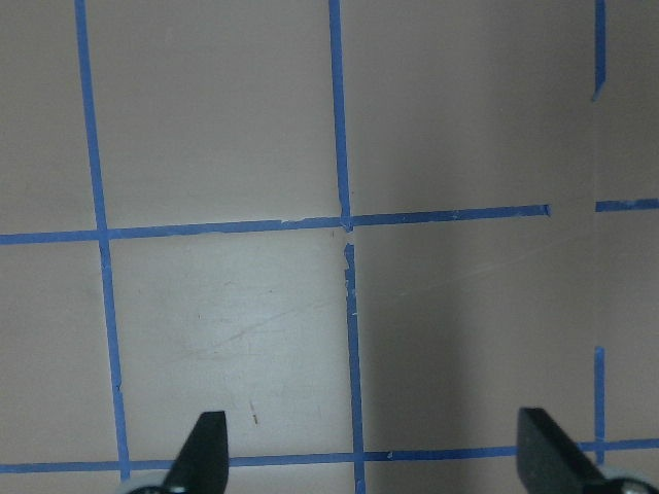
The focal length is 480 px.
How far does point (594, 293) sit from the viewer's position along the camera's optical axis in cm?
46.6

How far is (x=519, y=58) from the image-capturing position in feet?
1.421

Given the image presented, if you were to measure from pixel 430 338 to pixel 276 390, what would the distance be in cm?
16.5

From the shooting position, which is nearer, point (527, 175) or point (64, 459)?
point (527, 175)

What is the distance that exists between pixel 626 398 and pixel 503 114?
311 millimetres

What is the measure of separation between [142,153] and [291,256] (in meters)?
0.172

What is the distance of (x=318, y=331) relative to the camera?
0.480m

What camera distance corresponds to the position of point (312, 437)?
0.495m

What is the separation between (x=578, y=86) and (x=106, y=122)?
436mm

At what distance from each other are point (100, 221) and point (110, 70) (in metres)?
0.142

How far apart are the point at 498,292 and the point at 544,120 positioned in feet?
0.544

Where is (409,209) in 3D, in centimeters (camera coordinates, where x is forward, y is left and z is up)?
(45.9, -6.8, 3.6)

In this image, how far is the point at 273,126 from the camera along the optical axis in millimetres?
450

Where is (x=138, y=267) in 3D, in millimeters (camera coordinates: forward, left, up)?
(474, 196, -19)

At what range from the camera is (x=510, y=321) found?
0.473 meters

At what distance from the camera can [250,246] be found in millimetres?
468

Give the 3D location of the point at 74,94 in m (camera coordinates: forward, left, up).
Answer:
(0.449, 0.246, 0.144)

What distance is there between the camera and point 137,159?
1.501 feet

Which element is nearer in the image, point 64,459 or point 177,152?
point 177,152

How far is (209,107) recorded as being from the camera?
0.448 metres
